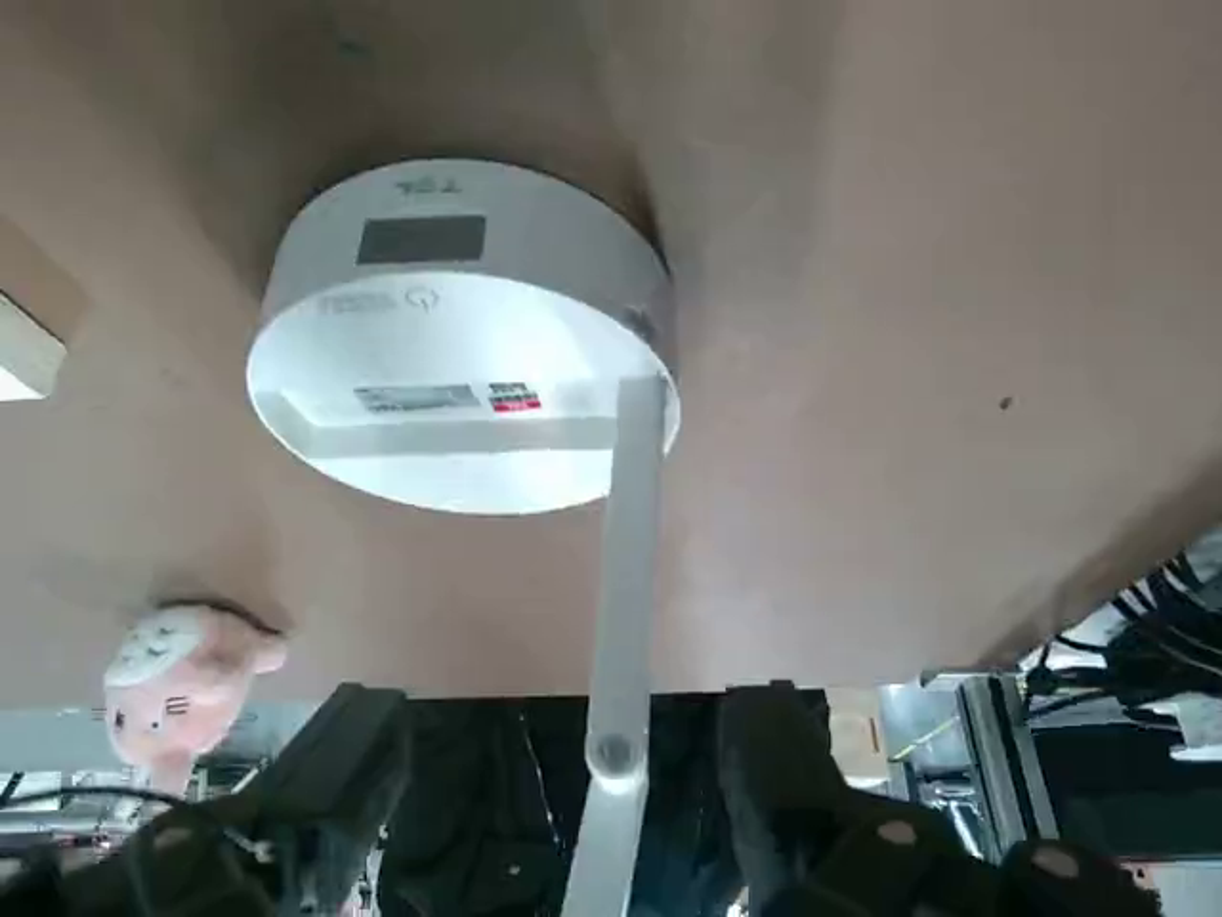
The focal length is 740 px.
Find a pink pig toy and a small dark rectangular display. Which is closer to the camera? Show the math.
Pink pig toy: pixel (180, 677), depth: about 40.5 cm
Small dark rectangular display: pixel (413, 239), depth: about 16.2 cm
Comparison: 16.2 < 40.5
Closer: small dark rectangular display
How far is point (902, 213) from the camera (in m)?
0.191
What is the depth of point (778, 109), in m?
0.165
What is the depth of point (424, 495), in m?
0.245
